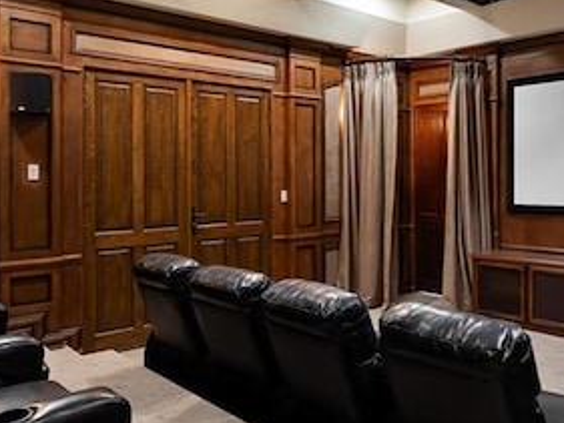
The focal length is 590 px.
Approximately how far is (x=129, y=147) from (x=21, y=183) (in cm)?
76

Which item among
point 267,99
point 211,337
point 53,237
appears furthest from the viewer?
point 267,99

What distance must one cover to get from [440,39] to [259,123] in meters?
2.01

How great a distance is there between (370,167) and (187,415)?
11.3 feet

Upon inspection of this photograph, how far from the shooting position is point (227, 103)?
5197 millimetres

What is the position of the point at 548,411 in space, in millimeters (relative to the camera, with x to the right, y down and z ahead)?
(934, 705, 1970)

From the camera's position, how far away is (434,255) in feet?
20.6

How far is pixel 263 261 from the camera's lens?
5466mm

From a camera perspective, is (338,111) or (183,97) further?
(338,111)

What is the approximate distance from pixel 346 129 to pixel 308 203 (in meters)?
0.84

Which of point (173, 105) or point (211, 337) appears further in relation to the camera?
point (173, 105)

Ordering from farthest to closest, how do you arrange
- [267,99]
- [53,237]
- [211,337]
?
[267,99] → [53,237] → [211,337]

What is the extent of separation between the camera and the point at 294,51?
5.50 meters

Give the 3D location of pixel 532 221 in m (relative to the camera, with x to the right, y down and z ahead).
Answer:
(2.30, 0.10, 5.13)

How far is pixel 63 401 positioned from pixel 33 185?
288 cm

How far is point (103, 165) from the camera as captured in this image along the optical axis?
15.4 feet

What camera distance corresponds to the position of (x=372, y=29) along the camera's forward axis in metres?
5.75

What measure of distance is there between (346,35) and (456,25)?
1.09 meters

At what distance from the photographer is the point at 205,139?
202 inches

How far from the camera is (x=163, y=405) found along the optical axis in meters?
3.07

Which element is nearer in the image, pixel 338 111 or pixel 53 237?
pixel 53 237

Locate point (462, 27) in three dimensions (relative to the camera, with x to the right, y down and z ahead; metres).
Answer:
(1.75, -1.79, 5.45)

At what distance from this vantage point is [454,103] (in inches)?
214
